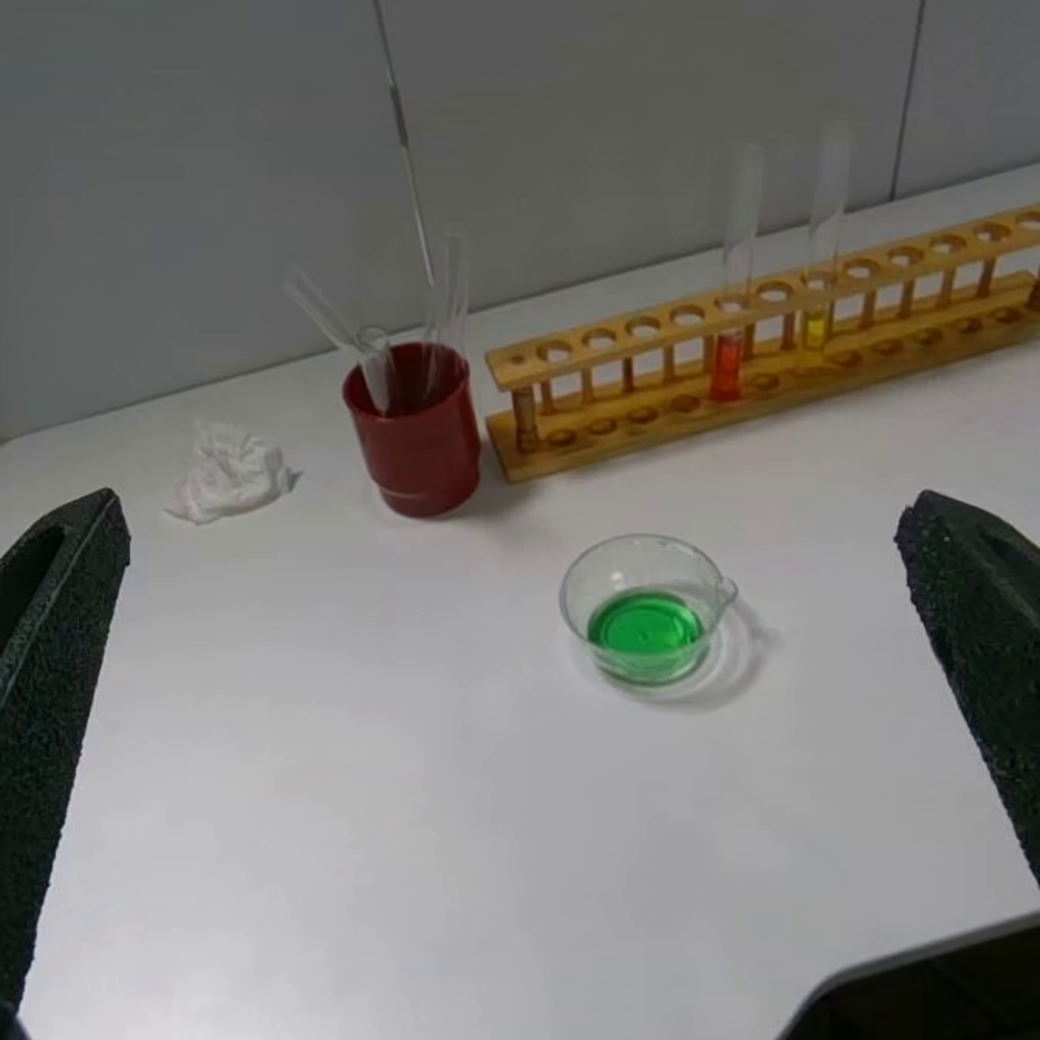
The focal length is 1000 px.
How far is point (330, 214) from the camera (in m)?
0.75
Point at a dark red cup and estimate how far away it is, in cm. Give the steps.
Location: (421, 446)
Edge pixels: (394, 347), (448, 510)
Apparent span = √((448 - 394)² + (510 - 347)²) = 172 px
Actual span ≈ 11.2 cm
Depth = focal length × actual span / apparent span = 1000 × 11.2 / 172 = 65.1 cm
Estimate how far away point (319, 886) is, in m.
0.50
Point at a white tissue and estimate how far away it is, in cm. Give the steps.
Location: (236, 482)
Edge pixels: (222, 515), (252, 436)
Apparent span = √((252 - 222)² + (515 - 436)²) = 85 px
Actual span ≈ 6.0 cm
Depth = focal length × actual span / apparent span = 1000 × 6.0 / 85 = 70.6 cm
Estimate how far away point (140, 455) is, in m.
0.77
